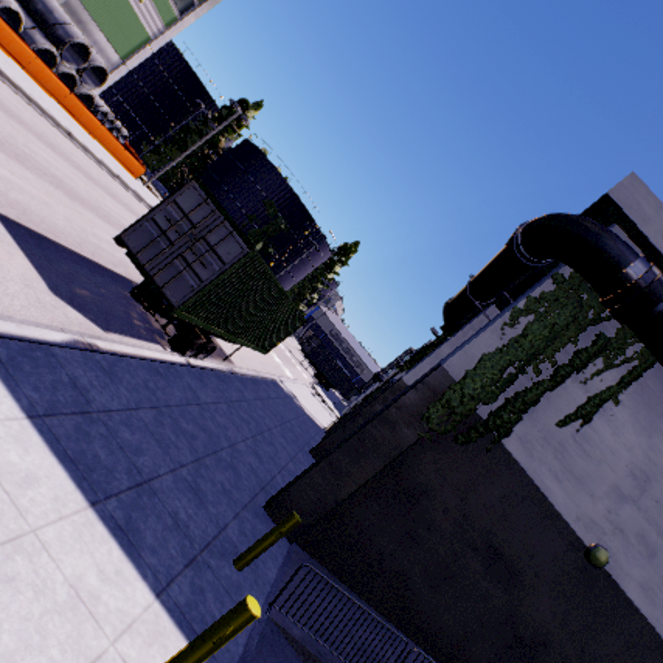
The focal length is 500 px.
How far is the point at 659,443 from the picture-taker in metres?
10.8

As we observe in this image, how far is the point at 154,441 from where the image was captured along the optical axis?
8234 millimetres

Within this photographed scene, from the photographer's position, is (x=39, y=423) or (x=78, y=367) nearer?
(x=39, y=423)

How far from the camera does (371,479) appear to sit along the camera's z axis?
1100cm

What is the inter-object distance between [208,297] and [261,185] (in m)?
50.2

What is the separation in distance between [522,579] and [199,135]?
6142 cm

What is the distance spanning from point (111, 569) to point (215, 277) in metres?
7.19

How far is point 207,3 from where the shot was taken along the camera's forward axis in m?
41.9

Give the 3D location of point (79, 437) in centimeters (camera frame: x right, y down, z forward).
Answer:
(-320, 136, 640)

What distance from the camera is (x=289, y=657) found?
7.08 metres

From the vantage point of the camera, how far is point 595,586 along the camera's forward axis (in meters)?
10.4

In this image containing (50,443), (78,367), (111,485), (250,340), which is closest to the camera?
(50,443)

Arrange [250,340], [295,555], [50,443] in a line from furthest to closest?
[250,340] → [295,555] → [50,443]

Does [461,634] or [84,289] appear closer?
[461,634]

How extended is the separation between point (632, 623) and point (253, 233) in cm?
5445

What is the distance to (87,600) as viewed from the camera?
179 inches

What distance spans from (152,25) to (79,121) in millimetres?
14769

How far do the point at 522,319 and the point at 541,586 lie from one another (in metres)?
5.82

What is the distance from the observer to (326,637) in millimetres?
8069

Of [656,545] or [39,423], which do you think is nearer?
[39,423]

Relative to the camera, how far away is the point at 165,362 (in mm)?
11846

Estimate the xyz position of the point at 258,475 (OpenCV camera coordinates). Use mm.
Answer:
(-1746, 3507, 11949)

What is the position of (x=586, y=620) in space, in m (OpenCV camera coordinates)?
(5.50, 6.24, 10.38)
